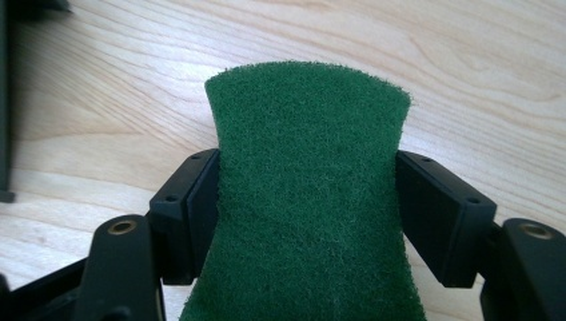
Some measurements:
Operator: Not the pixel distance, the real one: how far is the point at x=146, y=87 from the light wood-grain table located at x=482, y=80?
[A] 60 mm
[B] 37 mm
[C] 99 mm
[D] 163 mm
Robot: [D]
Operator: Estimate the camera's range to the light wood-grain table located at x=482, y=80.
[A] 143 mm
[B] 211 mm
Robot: [A]
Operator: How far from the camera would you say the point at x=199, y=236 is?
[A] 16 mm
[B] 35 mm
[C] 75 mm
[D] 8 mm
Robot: [C]
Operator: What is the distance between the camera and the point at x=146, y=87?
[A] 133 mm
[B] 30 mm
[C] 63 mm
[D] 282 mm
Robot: [A]
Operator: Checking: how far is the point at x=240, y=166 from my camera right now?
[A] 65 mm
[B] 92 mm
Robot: [B]
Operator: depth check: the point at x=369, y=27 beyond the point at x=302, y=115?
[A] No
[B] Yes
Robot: [B]
